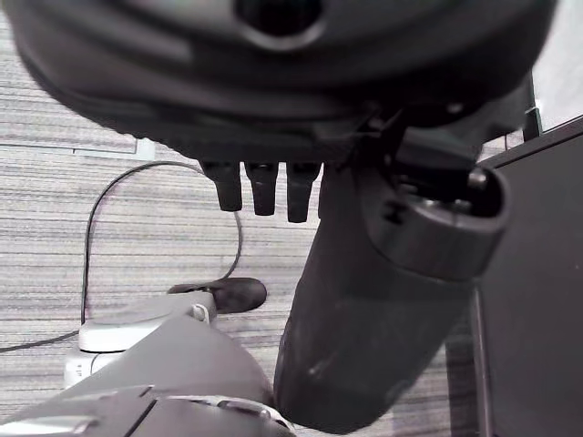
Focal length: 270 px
Depth-wise, which is further back, point [48, 409] or point [168, 171]?
Answer: Point [168, 171].
Guess how far point [128, 133] is from the lens.
Answer: 6.2 cm.
Which is farther away in this picture, point [37, 164] or point [426, 337]?
Answer: Point [37, 164].
